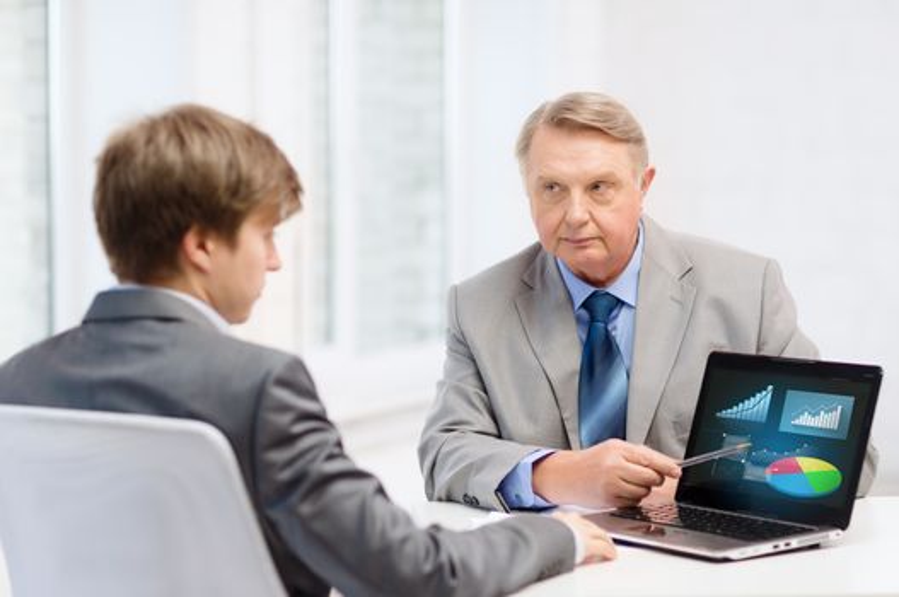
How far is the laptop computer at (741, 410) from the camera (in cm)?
214.8
